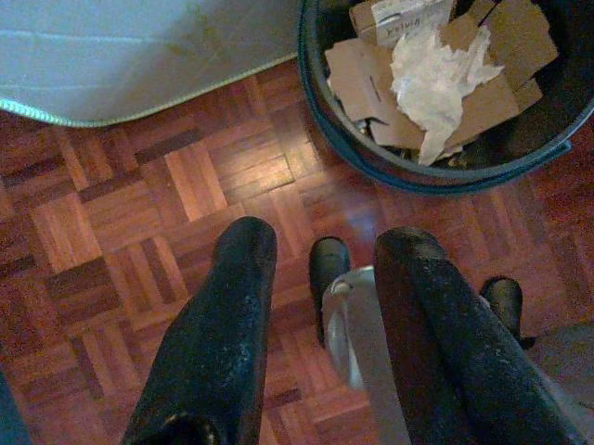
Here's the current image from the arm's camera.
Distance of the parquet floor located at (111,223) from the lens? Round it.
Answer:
64 centimetres
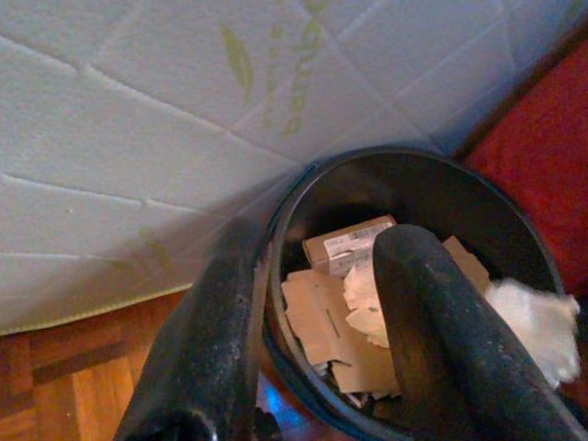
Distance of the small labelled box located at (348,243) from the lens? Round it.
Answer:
48 centimetres
